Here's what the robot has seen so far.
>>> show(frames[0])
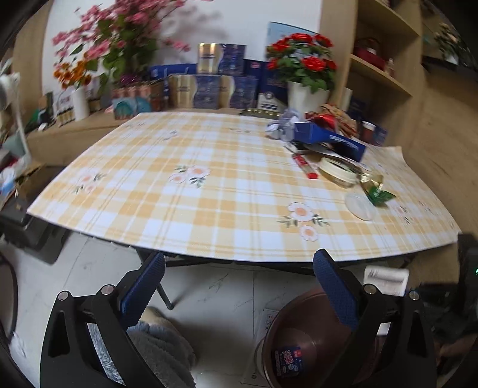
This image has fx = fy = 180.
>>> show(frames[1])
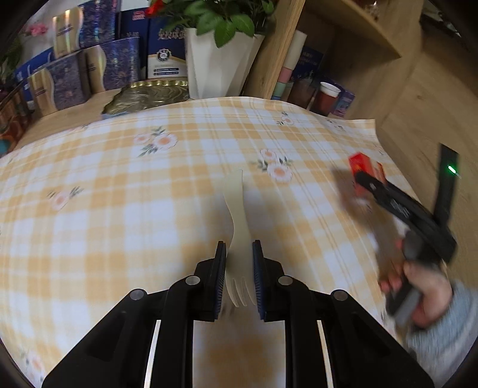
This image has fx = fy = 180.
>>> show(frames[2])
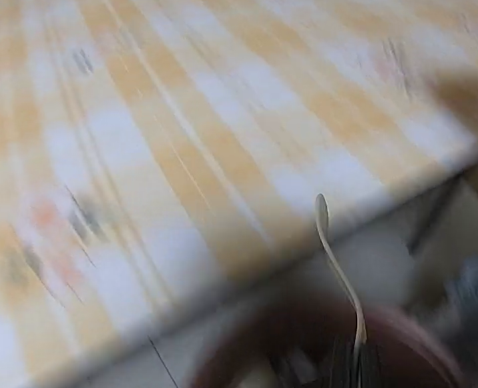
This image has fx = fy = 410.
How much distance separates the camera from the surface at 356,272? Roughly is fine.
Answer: 746 millimeters
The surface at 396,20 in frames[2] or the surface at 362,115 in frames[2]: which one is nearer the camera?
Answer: The surface at 362,115 in frames[2]
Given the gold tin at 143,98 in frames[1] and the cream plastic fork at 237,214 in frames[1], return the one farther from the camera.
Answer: The gold tin
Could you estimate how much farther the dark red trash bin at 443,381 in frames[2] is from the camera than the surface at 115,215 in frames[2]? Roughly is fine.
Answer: 105 millimeters
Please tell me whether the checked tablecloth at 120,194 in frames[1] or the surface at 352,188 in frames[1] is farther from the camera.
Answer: The surface at 352,188 in frames[1]
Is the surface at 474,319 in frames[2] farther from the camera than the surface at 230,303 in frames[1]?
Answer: Yes
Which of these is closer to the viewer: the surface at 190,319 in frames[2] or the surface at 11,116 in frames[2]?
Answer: The surface at 190,319 in frames[2]
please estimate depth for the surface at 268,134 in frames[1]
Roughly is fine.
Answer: 317 millimeters
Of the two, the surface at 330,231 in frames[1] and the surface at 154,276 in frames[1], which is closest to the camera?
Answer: The surface at 154,276 in frames[1]
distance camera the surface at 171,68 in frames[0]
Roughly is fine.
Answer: 726 millimeters
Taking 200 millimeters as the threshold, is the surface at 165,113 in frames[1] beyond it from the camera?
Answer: Yes
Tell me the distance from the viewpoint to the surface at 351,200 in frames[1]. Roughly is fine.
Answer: 264 millimeters
